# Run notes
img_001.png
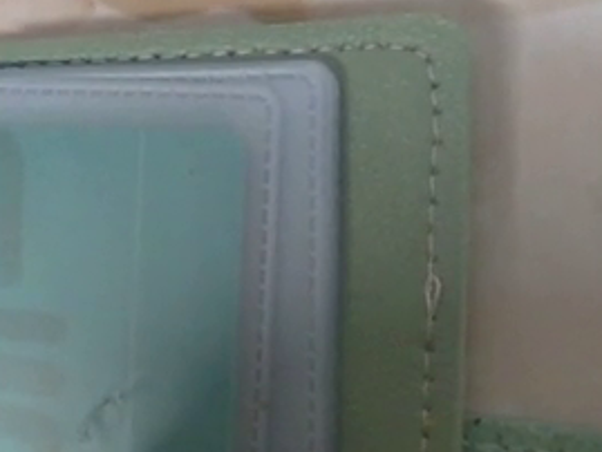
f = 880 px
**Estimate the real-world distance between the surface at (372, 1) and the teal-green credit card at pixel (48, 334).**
Looks like 0.053 m.

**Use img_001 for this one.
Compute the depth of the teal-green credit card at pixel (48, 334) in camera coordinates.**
Somewhere near 0.100 m.

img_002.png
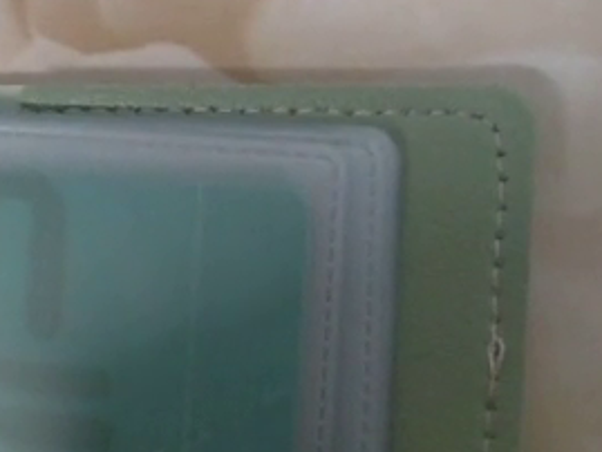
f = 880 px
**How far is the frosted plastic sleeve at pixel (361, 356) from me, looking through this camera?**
0.095 m, roughly.

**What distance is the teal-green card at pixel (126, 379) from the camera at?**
About 0.097 m.

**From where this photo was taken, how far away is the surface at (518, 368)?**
The camera is 0.099 m from the surface at (518, 368).

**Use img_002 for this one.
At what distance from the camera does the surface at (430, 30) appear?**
0.100 m or so.

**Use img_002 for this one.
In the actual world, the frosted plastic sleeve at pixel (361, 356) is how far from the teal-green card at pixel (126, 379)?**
Somewhere around 0.026 m.

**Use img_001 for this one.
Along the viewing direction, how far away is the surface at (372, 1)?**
0.098 m, roughly.

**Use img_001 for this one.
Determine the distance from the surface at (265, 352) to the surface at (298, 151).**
Just about 0.022 m.

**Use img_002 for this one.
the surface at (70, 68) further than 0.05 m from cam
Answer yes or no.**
yes

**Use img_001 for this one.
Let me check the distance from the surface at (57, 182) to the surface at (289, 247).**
0.029 m or so.

